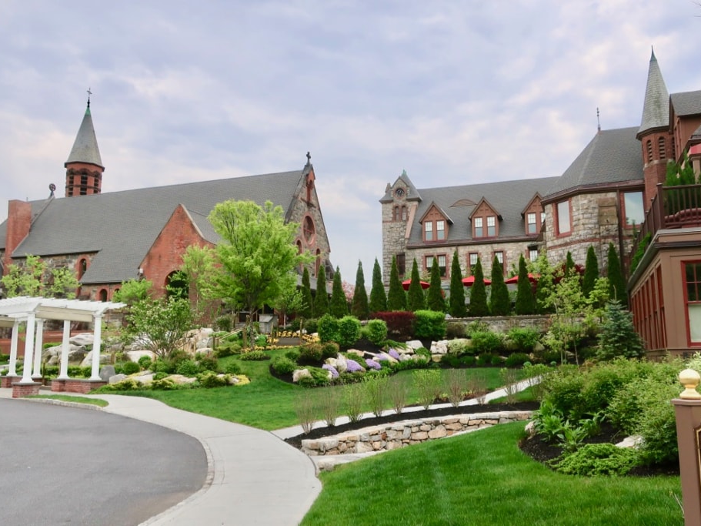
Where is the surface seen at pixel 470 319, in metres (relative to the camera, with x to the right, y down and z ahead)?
(6.02, 2.86, 30.42)

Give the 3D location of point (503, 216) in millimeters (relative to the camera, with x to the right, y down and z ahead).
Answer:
(11544, -3481, 45742)

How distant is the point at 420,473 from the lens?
8.13 meters

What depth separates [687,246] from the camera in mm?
13390

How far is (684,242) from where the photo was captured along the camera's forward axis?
13.4 meters

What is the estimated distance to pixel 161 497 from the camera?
317 inches

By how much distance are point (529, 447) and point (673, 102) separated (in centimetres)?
2524

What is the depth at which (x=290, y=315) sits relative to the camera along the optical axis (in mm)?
42523

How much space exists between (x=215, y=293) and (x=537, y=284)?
1717 cm

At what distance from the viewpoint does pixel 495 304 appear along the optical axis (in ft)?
107

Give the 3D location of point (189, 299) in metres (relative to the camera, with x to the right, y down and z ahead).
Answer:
(-9.66, 2.17, 36.39)

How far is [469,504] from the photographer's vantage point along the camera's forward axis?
6.28m

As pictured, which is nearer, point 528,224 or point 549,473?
point 549,473

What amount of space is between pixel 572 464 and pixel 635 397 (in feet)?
5.94

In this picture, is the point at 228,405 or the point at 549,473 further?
the point at 228,405

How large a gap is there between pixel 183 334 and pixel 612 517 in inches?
923

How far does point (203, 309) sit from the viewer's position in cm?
3514

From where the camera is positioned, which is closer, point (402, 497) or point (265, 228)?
point (402, 497)

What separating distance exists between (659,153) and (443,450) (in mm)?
27461

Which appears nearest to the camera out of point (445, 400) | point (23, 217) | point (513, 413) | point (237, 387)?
point (513, 413)

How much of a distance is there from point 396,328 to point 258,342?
21.7 feet

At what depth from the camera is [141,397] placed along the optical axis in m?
19.7

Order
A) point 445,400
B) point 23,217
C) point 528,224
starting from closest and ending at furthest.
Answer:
point 445,400 < point 528,224 < point 23,217
